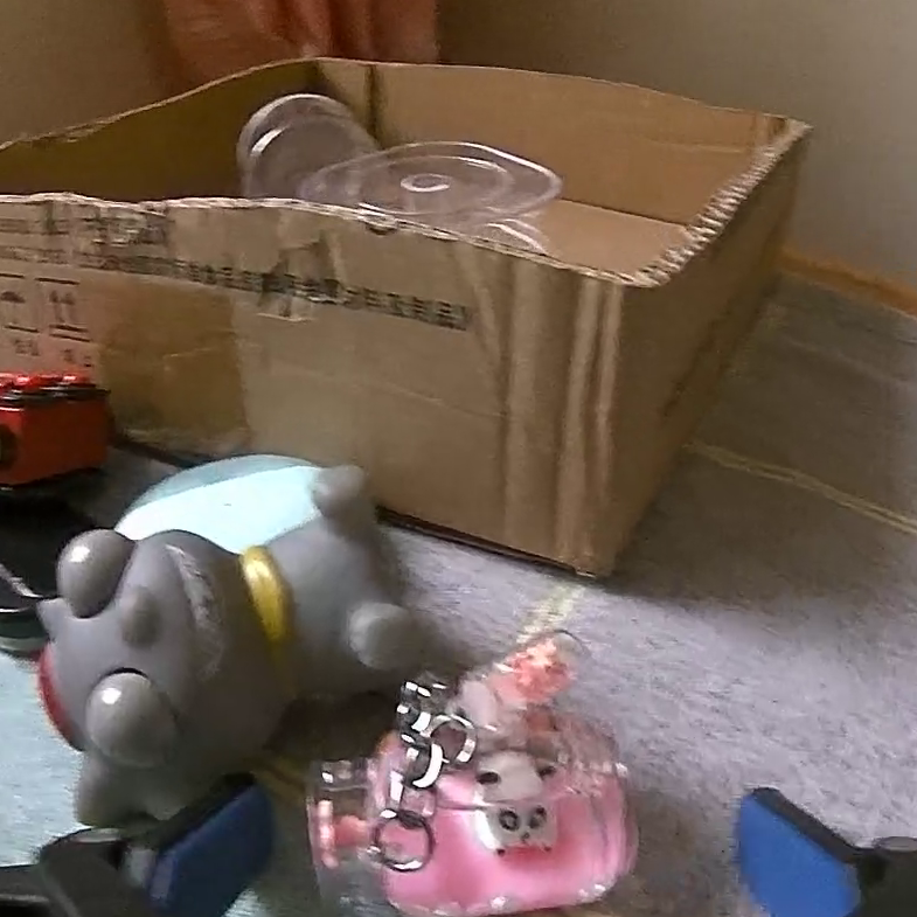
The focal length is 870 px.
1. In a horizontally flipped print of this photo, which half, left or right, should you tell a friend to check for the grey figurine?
Right.
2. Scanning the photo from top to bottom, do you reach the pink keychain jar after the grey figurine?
Yes.
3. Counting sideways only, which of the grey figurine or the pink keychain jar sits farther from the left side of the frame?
The pink keychain jar.
